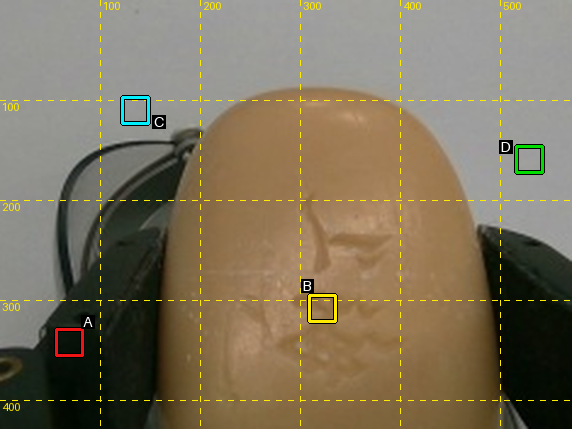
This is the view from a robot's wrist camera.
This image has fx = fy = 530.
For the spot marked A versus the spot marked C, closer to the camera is the spot marked A.
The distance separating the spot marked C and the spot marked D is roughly 160 millimetres.
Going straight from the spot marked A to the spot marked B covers 35 millimetres.
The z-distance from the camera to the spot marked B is 78 millimetres.
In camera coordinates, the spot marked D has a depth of 216 millimetres.
